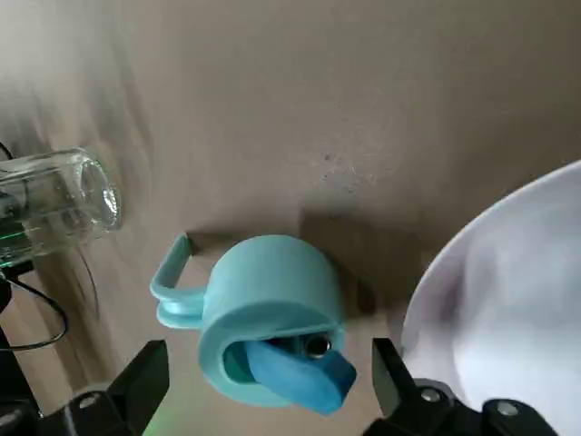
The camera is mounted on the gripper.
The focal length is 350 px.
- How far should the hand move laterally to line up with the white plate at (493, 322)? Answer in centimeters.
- Roughly 8.2 cm right.
